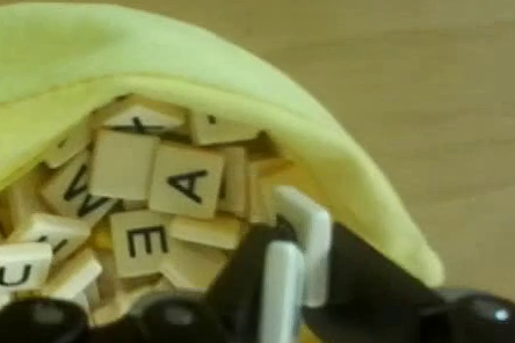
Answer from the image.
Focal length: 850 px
Question: Could you tell me the width of the blank-faced tile at pixel (123, 153)?
Answer: roughly 1.7 cm

Question: Tell me how wide the lettered tile at pixel (185, 168) is.
Answer: roughly 1.9 cm

Question: Guess how far the lettered tile at pixel (185, 168) is from the lens.
Answer: roughly 23.9 cm

